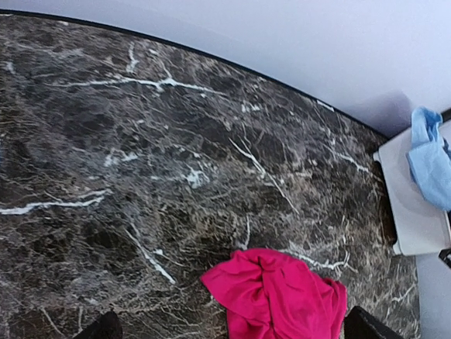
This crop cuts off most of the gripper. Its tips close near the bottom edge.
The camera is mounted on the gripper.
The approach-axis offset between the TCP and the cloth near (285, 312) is 160 mm.
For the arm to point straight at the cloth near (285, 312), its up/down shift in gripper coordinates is 190 mm down.
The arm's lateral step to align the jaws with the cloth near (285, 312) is 71 mm to the right.
